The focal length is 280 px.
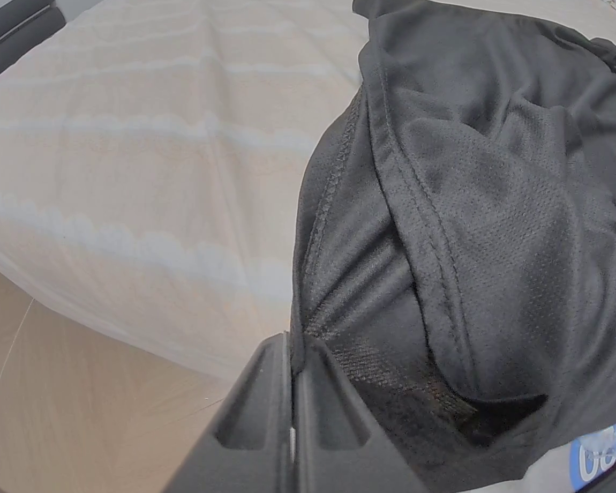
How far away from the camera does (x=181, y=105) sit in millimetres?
152

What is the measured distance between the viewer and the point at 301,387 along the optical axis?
0.073 m

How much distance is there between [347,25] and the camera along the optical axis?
0.204m

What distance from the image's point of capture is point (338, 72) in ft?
0.547

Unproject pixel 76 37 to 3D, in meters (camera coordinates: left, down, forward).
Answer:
(0.323, -0.278, 0.238)

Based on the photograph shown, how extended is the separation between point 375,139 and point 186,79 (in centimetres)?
14.6

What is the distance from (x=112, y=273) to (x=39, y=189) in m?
0.090

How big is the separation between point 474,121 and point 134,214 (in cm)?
19.1

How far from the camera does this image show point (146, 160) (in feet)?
0.440

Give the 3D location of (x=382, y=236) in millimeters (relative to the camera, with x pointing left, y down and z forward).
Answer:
(-30, -4, 111)

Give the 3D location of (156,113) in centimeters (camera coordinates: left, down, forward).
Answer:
(9.9, -8.4, 15.1)

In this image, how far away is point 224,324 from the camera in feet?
0.382

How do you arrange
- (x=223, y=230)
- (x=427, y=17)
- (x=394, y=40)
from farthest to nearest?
(x=427, y=17), (x=394, y=40), (x=223, y=230)

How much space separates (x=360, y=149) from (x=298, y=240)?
0.052m

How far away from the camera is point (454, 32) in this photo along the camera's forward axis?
0.617 ft

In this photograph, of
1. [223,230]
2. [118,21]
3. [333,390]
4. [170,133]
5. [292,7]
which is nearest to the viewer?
[333,390]

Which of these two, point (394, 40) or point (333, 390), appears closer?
point (333, 390)

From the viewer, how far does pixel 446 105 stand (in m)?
0.135

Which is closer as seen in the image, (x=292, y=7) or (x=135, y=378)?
(x=292, y=7)

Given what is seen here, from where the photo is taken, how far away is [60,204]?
0.418 feet

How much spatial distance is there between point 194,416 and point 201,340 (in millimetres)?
419

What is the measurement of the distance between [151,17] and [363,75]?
0.317 meters

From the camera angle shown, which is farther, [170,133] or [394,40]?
[394,40]
